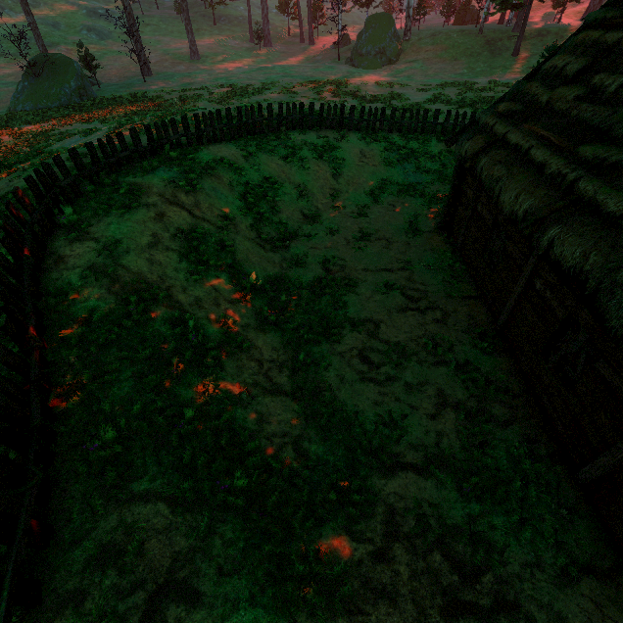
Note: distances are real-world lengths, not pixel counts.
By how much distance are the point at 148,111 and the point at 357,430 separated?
96.8 ft

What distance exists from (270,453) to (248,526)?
1.37 meters

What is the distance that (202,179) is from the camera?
11.7 m

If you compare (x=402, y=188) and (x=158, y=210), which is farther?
(x=402, y=188)

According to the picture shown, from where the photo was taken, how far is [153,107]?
25809 millimetres

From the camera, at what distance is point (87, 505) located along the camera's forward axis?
4437 millimetres

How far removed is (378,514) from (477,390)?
12.3 ft

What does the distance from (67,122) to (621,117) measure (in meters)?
31.1

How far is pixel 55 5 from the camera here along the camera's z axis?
5366 cm

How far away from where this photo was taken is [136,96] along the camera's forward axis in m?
28.8

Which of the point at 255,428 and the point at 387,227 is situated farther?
the point at 387,227

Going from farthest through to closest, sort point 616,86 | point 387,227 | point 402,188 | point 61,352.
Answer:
point 402,188 → point 387,227 → point 616,86 → point 61,352

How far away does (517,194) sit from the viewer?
24.3ft

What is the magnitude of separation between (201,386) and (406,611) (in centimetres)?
507

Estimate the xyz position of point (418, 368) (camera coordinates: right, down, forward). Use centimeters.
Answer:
(274, 146, 801)

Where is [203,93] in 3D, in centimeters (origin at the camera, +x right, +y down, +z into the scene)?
(-1009, -2034, 2922)

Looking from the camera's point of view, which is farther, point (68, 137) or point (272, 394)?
point (68, 137)

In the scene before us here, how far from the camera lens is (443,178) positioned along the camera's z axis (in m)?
16.7

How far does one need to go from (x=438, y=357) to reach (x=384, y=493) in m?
3.76

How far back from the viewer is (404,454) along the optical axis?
6486mm

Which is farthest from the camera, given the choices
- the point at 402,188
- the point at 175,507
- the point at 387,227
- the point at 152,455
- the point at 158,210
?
the point at 402,188

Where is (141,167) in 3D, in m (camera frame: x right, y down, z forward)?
(-5.89, -4.98, 10.85)

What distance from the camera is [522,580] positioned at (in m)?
4.98
